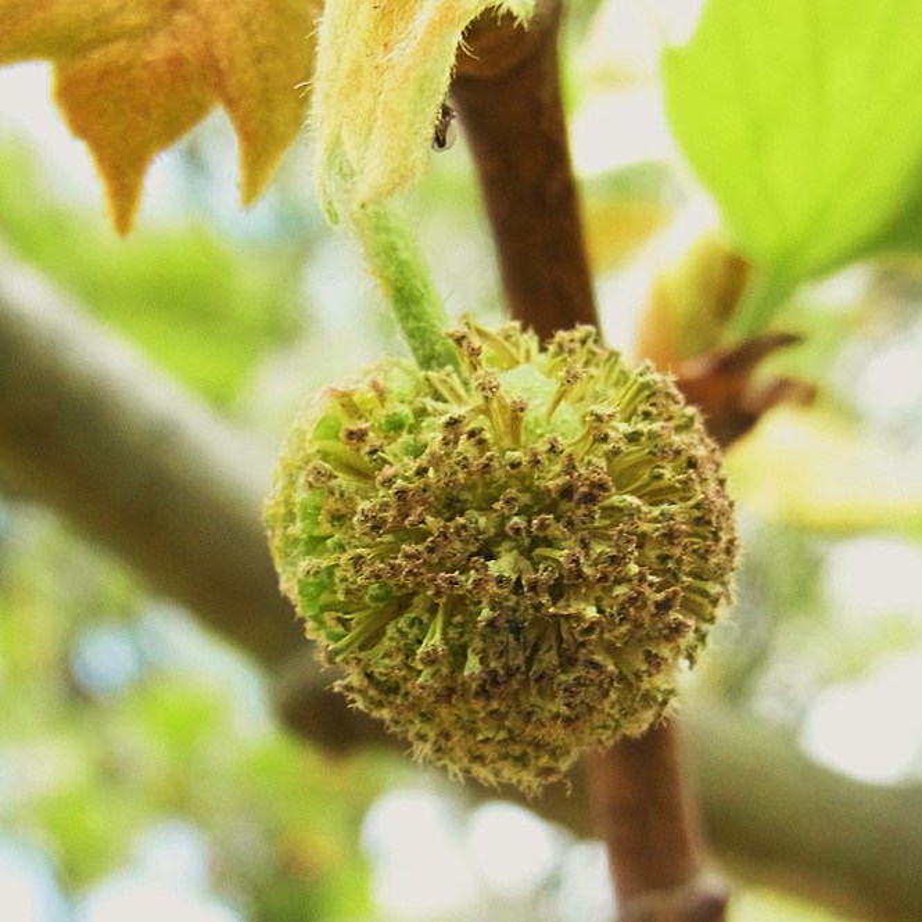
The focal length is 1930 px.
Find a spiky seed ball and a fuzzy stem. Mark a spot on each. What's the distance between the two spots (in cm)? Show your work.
Spiky seed ball: at (503, 549), depth ~ 4.9 cm
Fuzzy stem: at (406, 284), depth ~ 5.0 cm
Difference in the image plane ~ 0.7 cm
Depth difference = 5.0 - 4.9 = 0.1 cm
Straight-line distance = sqrt(difference in the image plane**2 + depth difference**2) = sqrt(0.7**2 + 0.1**2) = 0.7 cm
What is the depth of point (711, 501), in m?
0.051
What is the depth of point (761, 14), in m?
0.055
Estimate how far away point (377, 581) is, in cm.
4.9
